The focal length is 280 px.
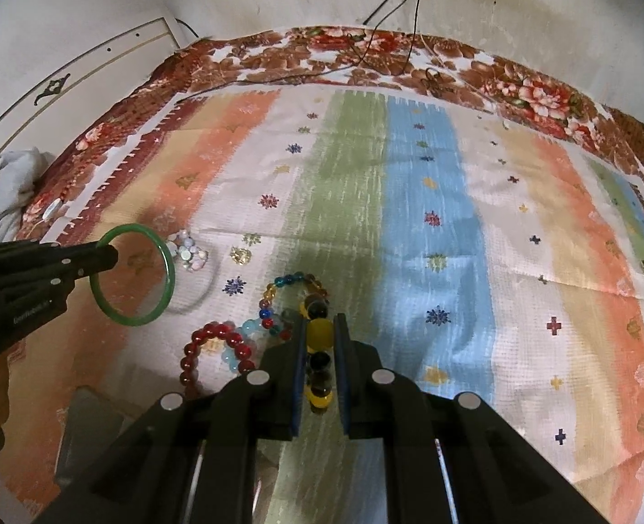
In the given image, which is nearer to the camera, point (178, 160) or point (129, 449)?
point (129, 449)

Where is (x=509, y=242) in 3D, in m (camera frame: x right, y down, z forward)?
(0.216, -0.021, 0.269)

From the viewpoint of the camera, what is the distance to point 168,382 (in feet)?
0.65

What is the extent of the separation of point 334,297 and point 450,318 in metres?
0.11

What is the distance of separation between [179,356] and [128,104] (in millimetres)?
762

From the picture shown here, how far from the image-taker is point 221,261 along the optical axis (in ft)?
0.89

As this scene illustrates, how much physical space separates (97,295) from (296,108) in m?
0.45

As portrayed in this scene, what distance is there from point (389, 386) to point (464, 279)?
20.8 centimetres

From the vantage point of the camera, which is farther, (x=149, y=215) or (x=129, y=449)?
(x=149, y=215)

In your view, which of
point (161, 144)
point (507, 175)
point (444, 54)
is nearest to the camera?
point (507, 175)

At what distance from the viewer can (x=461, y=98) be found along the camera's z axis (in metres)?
0.51

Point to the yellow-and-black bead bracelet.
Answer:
[320, 333]

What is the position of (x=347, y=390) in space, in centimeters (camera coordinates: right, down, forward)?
(0.7, 3.8, 7.6)

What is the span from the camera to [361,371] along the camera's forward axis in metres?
0.08

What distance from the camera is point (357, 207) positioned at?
30.9 cm

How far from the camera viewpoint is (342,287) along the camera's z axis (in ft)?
0.82

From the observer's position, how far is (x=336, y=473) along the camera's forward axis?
0.522 feet

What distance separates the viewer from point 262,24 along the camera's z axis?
72.7 centimetres
